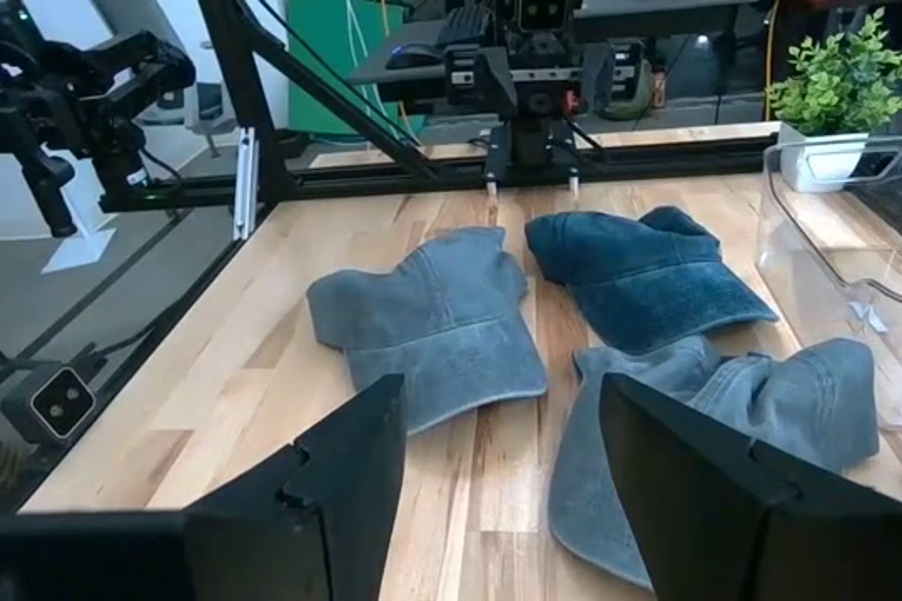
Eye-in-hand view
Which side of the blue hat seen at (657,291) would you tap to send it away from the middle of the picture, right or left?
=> left
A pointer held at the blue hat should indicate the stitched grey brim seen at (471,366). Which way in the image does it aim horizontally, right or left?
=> left
